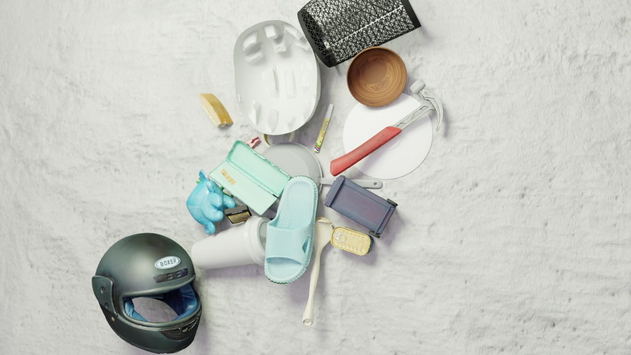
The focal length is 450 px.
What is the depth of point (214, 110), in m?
1.276
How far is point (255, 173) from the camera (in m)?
1.159
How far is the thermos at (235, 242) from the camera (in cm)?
120.3
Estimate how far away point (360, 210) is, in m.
1.062
